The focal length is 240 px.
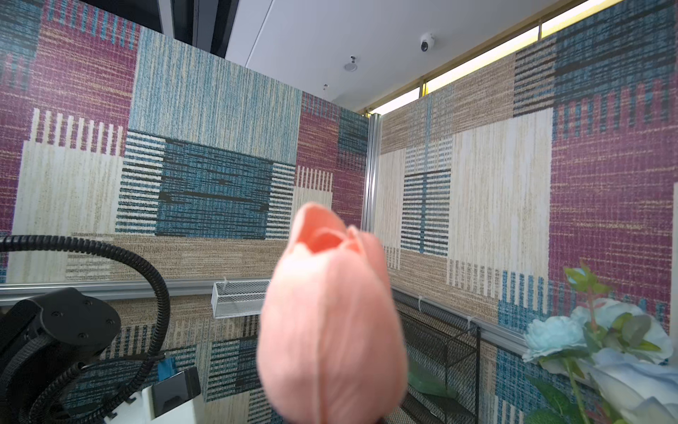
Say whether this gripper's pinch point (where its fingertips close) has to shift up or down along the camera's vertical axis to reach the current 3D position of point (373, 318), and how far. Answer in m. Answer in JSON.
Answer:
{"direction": "up", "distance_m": 0.029}

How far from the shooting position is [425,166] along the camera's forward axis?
689 millimetres

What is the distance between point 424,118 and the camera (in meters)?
0.702

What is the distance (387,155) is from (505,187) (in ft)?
1.285

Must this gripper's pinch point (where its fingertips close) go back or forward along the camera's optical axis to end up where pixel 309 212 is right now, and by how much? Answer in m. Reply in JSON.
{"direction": "back", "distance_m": 0.025}

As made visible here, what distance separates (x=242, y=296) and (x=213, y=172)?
307 mm

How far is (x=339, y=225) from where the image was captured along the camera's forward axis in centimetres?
6.9

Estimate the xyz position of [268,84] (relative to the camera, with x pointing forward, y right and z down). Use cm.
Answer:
(68.3, -19.0, -33.4)

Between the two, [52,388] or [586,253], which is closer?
[52,388]

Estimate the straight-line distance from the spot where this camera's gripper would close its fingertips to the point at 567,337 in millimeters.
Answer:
327

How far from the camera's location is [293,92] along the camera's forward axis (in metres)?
0.724

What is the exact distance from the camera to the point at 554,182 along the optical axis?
1.449 ft

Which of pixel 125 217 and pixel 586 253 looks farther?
pixel 125 217

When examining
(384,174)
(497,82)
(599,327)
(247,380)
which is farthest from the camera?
(384,174)

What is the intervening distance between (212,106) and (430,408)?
70.2 centimetres

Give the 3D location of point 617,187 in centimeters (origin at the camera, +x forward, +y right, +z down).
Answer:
(37.6, 44.7, -3.3)

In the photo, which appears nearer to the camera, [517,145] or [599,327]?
[599,327]

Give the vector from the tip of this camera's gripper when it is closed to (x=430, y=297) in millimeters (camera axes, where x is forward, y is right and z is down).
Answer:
(559, 261, 173)

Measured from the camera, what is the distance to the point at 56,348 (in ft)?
0.711

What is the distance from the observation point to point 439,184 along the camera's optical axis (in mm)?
644

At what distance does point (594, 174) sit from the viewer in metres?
0.398

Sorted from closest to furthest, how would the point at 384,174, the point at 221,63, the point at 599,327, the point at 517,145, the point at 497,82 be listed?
1. the point at 599,327
2. the point at 517,145
3. the point at 497,82
4. the point at 221,63
5. the point at 384,174

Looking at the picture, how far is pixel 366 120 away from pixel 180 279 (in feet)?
2.420

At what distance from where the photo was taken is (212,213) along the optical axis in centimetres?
61.4

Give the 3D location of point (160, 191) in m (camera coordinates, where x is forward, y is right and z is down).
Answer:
(0.554, -0.407, -0.040)

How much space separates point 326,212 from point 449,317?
617mm

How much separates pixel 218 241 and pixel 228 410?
62.1 centimetres
